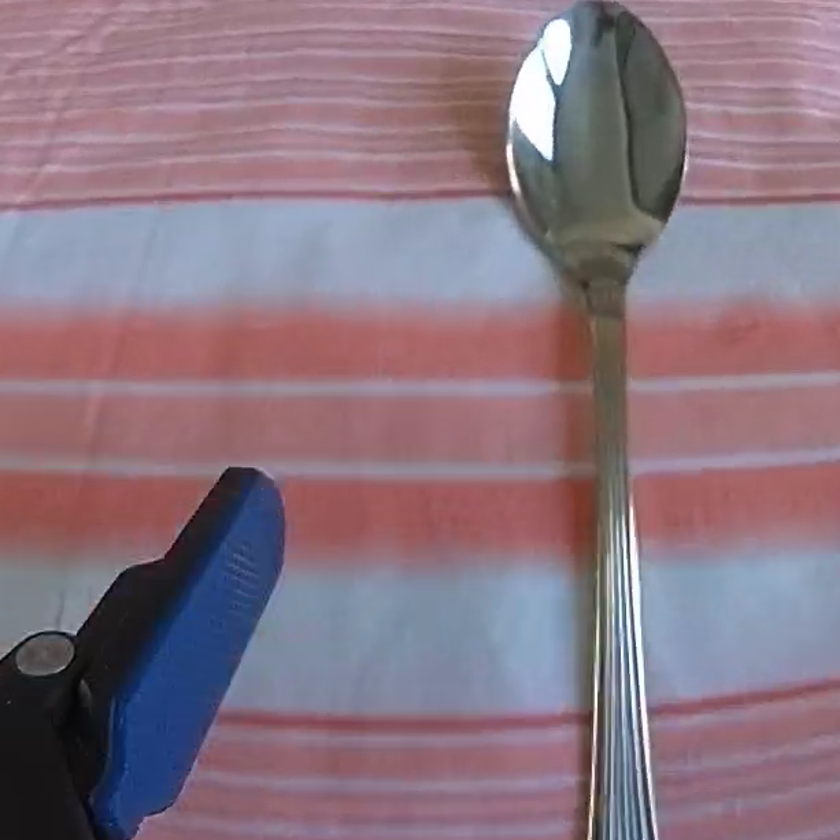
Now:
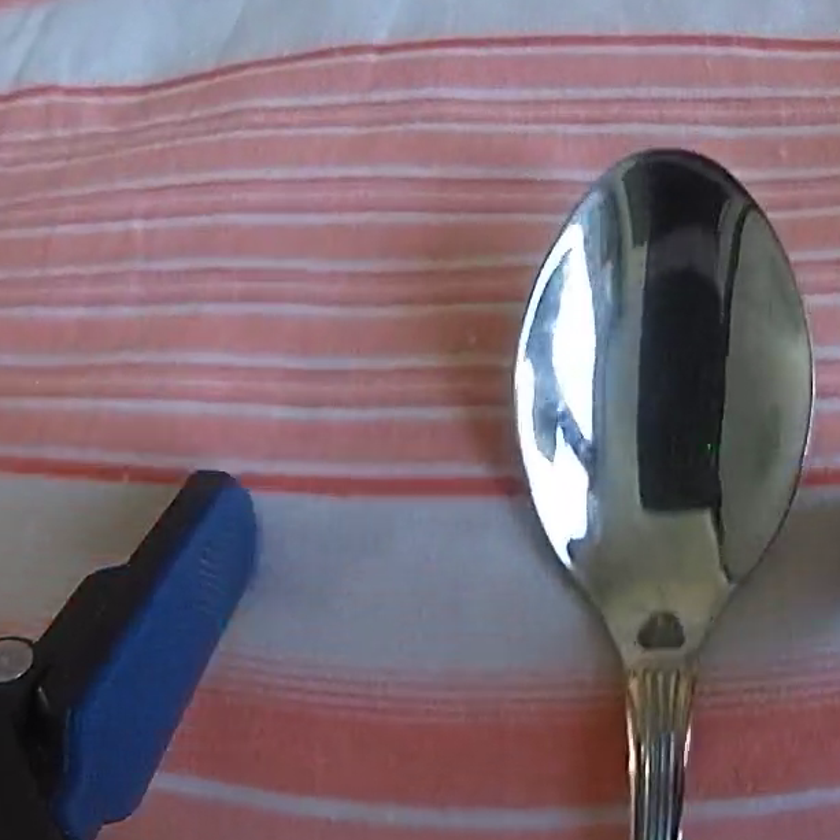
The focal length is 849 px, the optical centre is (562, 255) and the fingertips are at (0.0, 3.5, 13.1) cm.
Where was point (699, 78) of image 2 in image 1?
out of view
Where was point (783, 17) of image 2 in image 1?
out of view
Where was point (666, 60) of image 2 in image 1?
out of view
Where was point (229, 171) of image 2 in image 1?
[308, 25]
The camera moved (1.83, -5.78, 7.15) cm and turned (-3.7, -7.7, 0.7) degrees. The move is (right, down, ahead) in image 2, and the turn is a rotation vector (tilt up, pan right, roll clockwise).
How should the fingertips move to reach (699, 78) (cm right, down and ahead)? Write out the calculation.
Match in image 1: out of view, so can't triangulate
Depth by eye ≈ 14.8 cm
Right of the camera = (x - centre x) · depth / focal length = (699 - 562) · 14.8 / 849 = 2.4 cm
Down from the camera = (y - centre y) · depth / focal length = (78 - 255) · 14.8 / 849 = -3.1 cm
From the fingertips = (right, down, depth) - fingertips = (2.4, -3.1, 14.8) - (0.0, 3.5, 13.1) = (2.4, -6.6, 1.7) cm
Between the fingers? no
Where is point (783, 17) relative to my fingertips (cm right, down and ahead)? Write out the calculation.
Match in image 1: out of view, so can't triangulate
Depth by eye ≈ 15.6 cm
Right of the camera ≈ 4.3 cm
Down from the camera ≈ -4.6 cm
From the fingertips = (right, down, depth) - fingertips = (4.3, -4.6, 15.6) - (0.0, 3.5, 13.1) = (4.3, -8.1, 2.5) cm
Between the fingers? no
